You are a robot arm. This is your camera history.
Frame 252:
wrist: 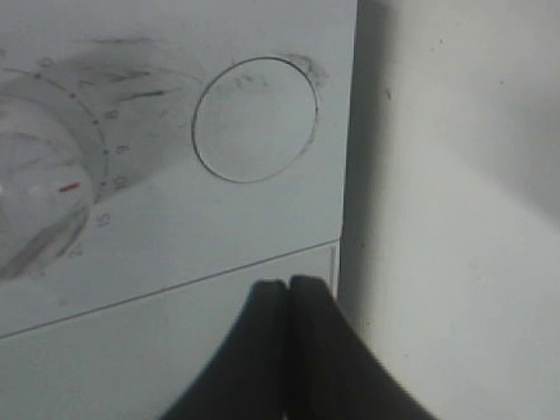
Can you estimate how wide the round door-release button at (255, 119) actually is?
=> 3.5 centimeters or so.
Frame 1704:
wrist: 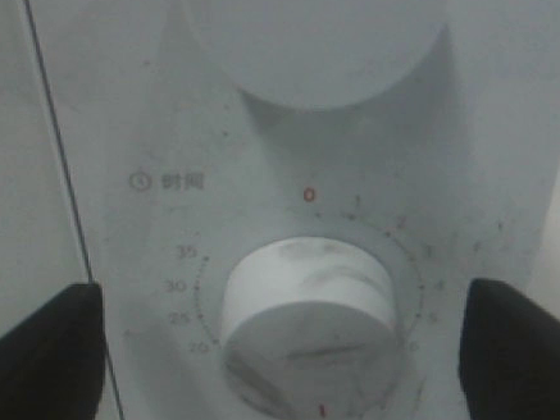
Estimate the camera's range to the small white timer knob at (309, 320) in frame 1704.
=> 11.9 centimeters or so.
